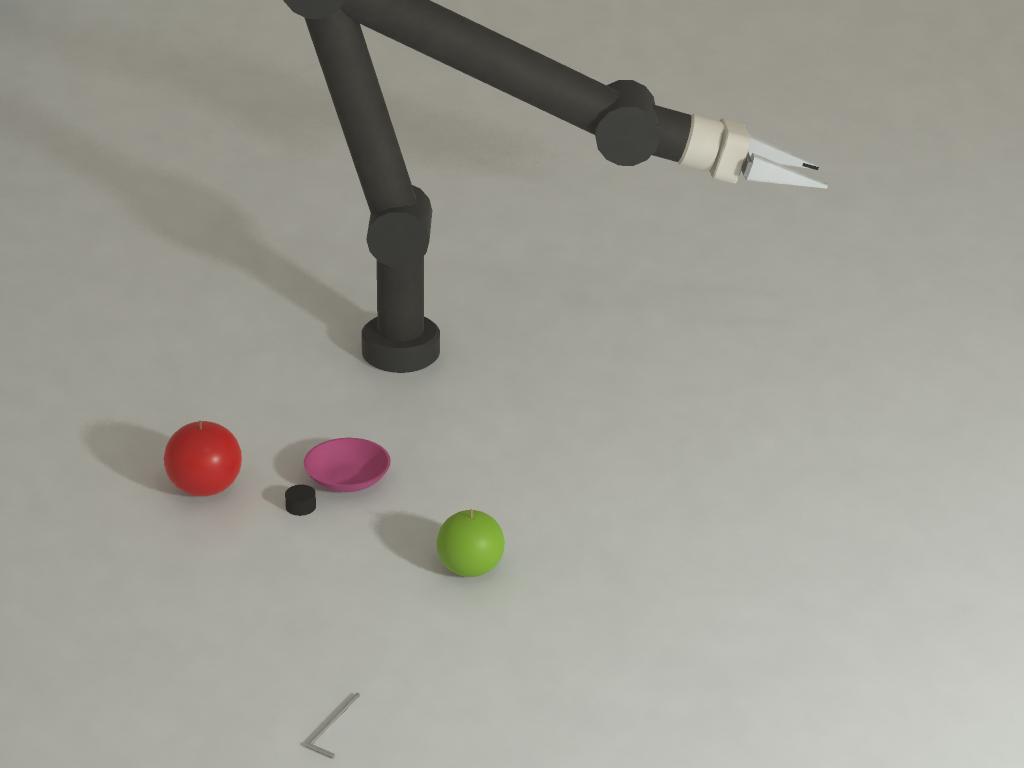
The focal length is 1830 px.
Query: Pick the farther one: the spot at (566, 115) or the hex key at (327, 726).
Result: The spot at (566, 115)
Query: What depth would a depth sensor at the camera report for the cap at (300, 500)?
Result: 197 cm
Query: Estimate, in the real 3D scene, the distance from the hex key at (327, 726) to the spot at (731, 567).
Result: 48 cm
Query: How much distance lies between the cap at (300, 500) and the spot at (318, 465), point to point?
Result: 8 cm
